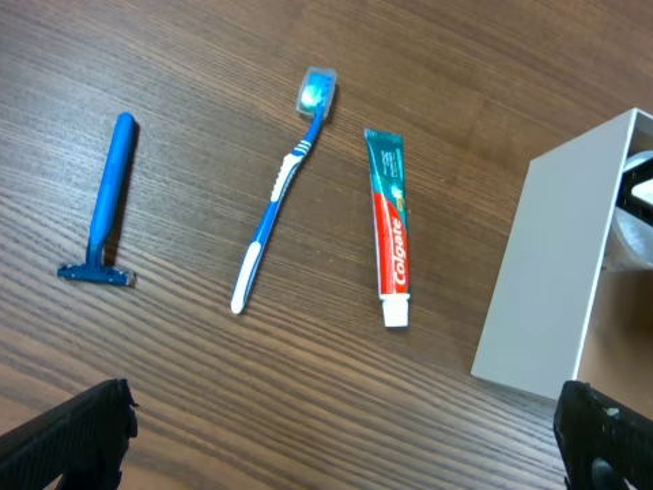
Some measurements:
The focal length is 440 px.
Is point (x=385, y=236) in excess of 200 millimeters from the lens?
yes
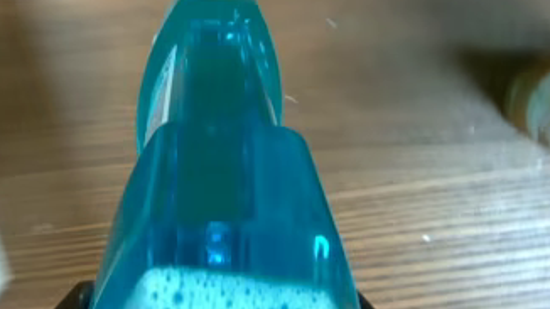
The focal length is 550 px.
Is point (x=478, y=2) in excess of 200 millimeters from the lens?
yes
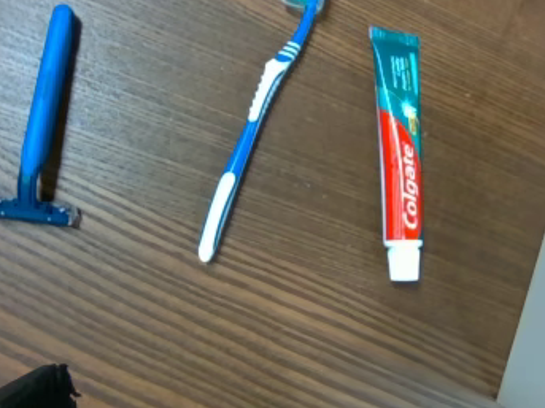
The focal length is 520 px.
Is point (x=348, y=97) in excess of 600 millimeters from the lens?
no
